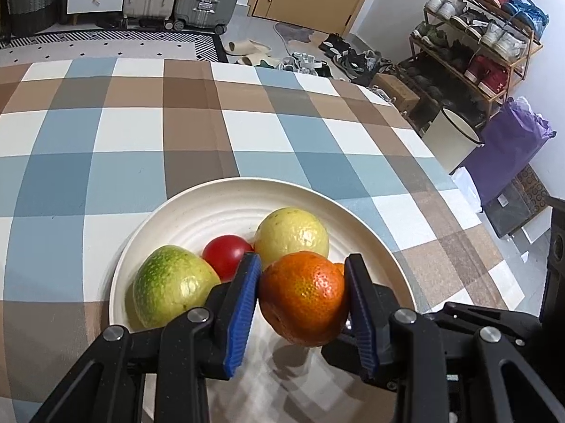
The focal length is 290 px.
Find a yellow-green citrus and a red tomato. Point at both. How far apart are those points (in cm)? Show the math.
Yellow-green citrus: pixel (292, 237), depth ≈ 16.4 cm
Red tomato: pixel (225, 255), depth ≈ 16.1 cm
Difference in the image plane ≈ 4.0 cm
Depth difference = 16.4 - 16.1 = 0.3 cm
Straight-line distance = √(difference in the image plane² + depth difference²) = √(4.0² + 0.3²) = 4.0 cm
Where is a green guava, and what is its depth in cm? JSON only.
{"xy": [172, 285], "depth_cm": 11.6}
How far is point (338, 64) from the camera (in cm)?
173.2
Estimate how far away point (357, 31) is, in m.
2.343
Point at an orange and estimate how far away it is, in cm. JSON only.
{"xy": [304, 297], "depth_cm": 9.9}
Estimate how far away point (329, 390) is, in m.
0.149
